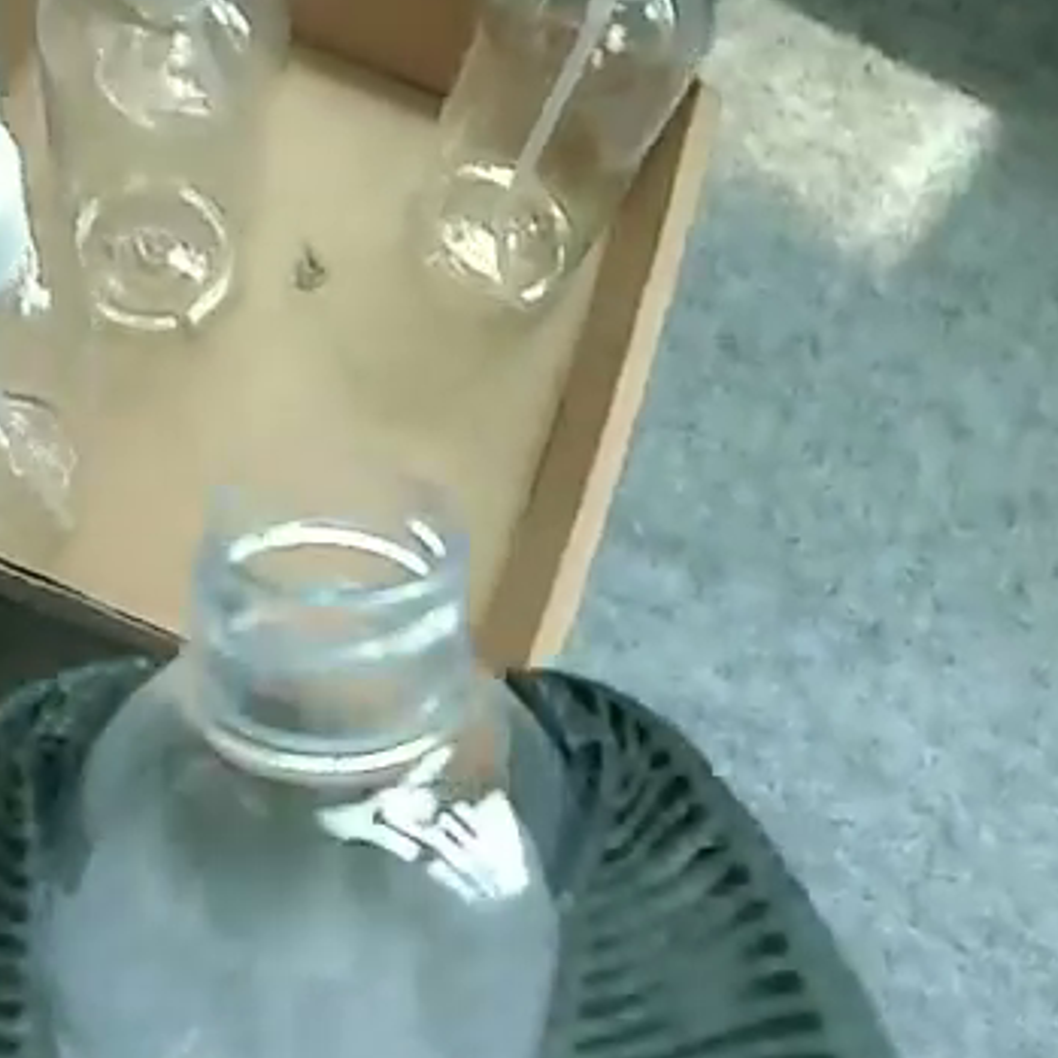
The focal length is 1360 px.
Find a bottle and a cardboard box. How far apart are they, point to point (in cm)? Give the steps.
Bottle: at (162, 19), depth ≈ 21.0 cm
Cardboard box: at (525, 428), depth ≈ 30.1 cm
Gap across the image ≈ 9.0 cm
Depth gap = 30.1 - 21.0 = 9.1 cm
Straight-line distance = √(gap across the image² + depth gap²) = √(9.0² + 9.1²) = 12.8 cm
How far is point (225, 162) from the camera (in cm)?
24.3
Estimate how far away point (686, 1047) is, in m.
0.082
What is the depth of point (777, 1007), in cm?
8.3
